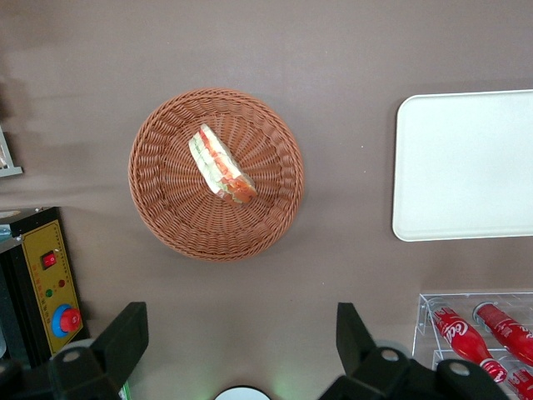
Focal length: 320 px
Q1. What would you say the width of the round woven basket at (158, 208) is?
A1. 0.292 meters

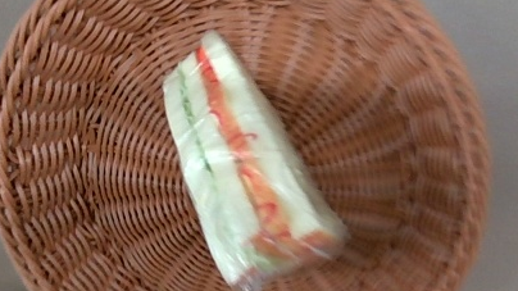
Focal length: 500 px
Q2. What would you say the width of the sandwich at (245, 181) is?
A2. 0.055 meters

